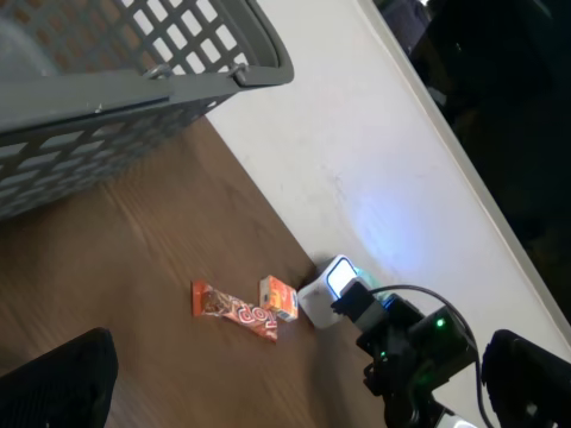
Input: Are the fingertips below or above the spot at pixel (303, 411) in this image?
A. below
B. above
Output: B
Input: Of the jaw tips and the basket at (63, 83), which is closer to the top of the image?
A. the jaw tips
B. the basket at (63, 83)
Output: B
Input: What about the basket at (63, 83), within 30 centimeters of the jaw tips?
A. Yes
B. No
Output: A
